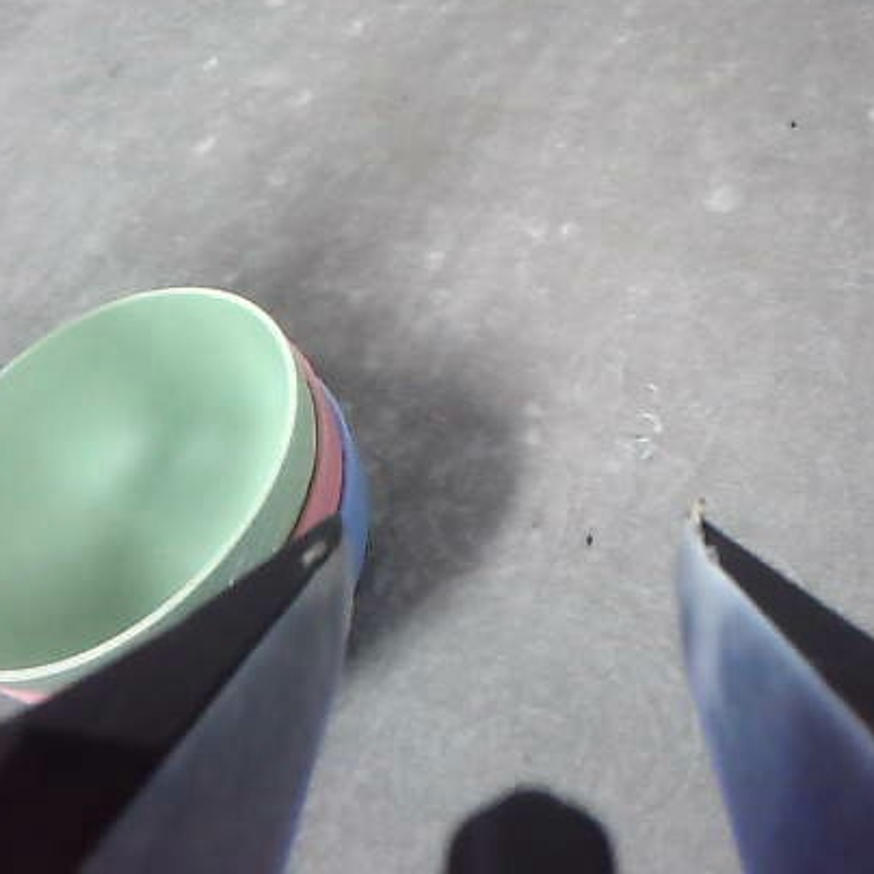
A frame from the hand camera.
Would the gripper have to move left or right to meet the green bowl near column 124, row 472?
left

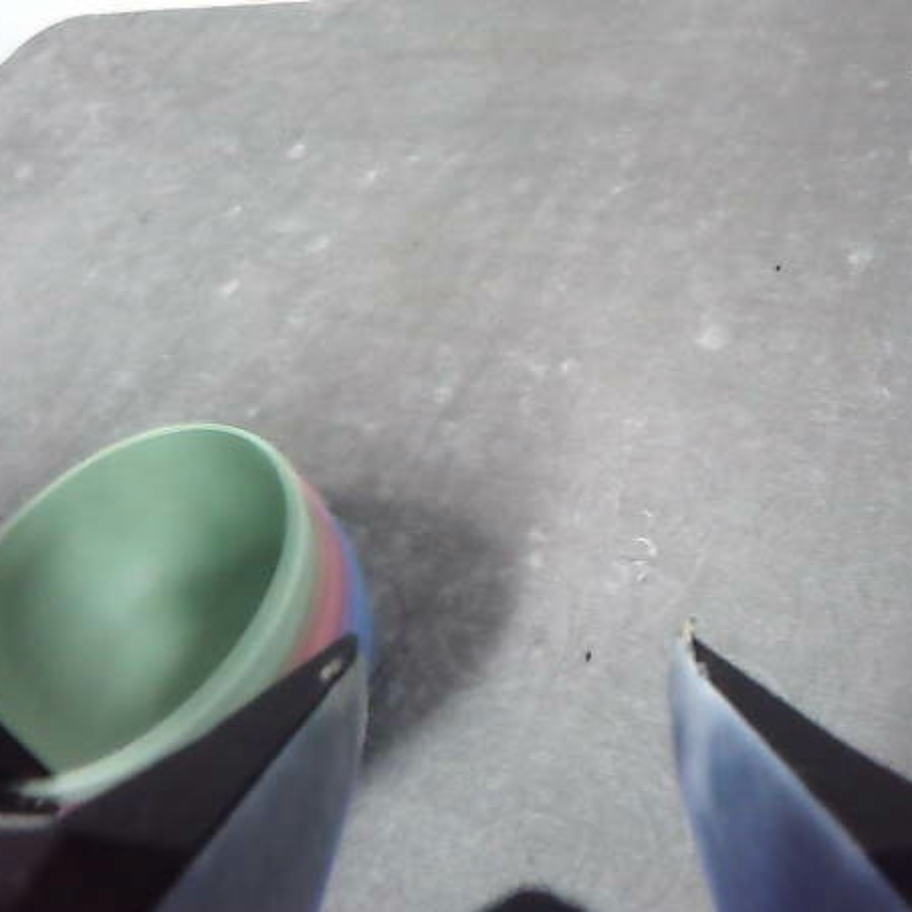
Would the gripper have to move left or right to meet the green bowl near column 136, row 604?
left

